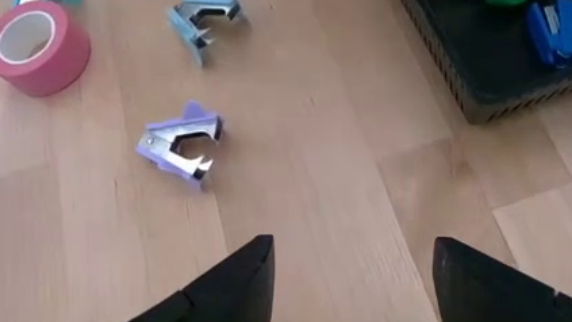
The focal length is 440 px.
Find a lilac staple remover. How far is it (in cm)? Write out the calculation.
Pixel: (200, 123)
Opposite edges: (166, 170), (199, 104)
Size in pixels = √((199 - 166)² + (170 - 104)²) = 74 px
Real size ≈ 4.3 cm
Depth = focal length × real size / size in pixels = 440 × 4.3 / 74 = 25.6 cm
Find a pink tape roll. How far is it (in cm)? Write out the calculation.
Pixel: (38, 42)
Opposite edges: (4, 15), (71, 82)
Size in pixels = √((71 - 4)² + (82 - 15)²) = 95 px
Real size ≈ 6.5 cm
Depth = focal length × real size / size in pixels = 440 × 6.5 / 95 = 30.1 cm
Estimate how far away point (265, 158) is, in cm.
26.1
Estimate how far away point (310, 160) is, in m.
0.256
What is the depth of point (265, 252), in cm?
9.3
